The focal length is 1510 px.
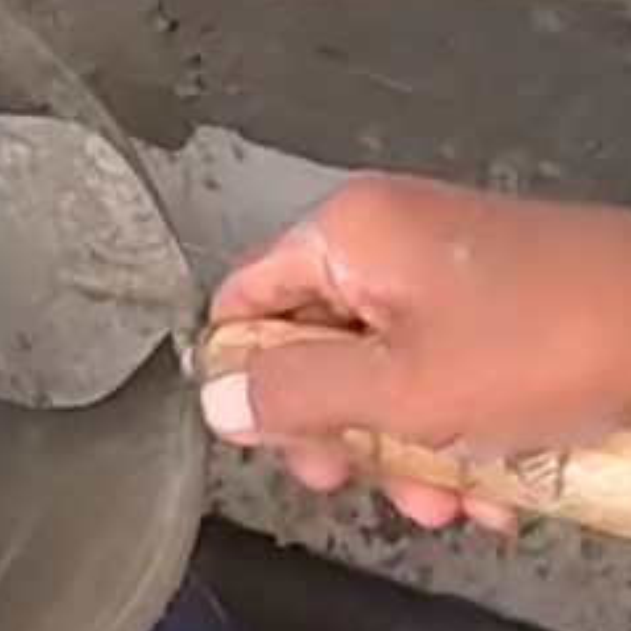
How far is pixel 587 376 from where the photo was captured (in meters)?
0.336

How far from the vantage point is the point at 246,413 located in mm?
380

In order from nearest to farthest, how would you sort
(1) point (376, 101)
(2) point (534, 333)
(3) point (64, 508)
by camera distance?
(2) point (534, 333)
(3) point (64, 508)
(1) point (376, 101)

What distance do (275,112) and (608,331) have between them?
41.6cm

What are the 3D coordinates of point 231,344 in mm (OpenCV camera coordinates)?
(-22, 8, 400)

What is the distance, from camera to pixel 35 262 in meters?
0.453

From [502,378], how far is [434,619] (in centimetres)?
116.1

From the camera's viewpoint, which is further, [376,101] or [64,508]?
[376,101]

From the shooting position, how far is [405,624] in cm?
145.9

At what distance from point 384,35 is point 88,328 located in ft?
0.746

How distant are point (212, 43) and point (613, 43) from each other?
0.195 metres

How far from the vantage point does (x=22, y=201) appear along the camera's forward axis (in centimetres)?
44.7

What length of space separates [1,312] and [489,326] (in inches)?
7.25

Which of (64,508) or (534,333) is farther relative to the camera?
(64,508)

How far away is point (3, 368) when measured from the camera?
46.9 centimetres

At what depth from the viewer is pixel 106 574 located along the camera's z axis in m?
0.462

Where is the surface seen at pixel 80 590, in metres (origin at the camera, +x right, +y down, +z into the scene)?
(-0.071, 0.083, 0.462)

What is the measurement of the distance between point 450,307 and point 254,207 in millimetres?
531

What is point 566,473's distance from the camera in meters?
0.365

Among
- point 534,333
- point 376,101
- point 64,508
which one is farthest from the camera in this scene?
point 376,101

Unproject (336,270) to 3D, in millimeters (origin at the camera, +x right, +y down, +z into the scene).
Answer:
(5, -11, 366)

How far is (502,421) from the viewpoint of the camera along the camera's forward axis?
343 millimetres
